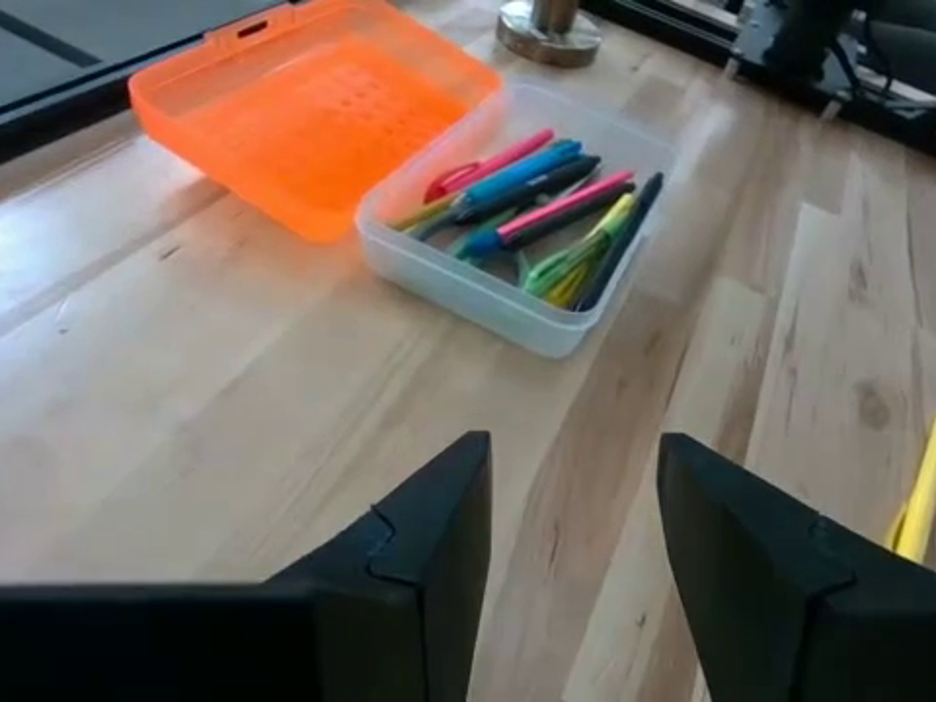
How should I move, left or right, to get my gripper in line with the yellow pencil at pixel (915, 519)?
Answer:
Right.
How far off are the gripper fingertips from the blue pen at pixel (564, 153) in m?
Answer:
The gap is 0.355 m.
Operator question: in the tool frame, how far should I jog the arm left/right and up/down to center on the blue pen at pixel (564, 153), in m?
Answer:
It's 0.014 m to the right and 0.039 m up.
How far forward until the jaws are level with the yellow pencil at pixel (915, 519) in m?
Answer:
It's 0.157 m.
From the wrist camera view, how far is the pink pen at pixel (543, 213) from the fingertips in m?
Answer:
It's 0.283 m.
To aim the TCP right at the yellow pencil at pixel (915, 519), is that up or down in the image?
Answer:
Needs to go down.
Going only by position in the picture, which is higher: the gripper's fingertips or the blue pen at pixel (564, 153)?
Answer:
In the picture, the blue pen at pixel (564, 153) appears higher than the gripper's fingertips.
